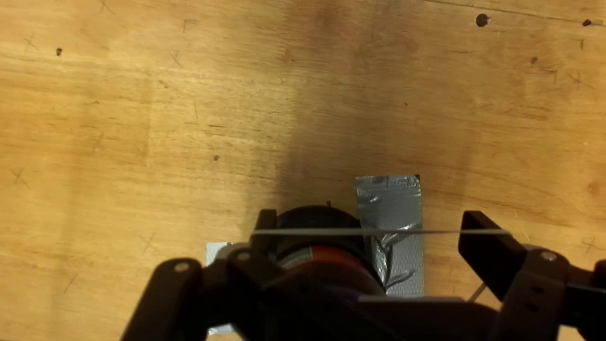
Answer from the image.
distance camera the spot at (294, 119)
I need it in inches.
10.1 inches
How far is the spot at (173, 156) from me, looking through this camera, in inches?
10.2 inches
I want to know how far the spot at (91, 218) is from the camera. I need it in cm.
26.1 centimeters
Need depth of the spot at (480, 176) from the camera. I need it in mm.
257 millimeters
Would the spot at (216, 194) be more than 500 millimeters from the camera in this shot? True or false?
false
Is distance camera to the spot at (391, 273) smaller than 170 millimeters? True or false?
false
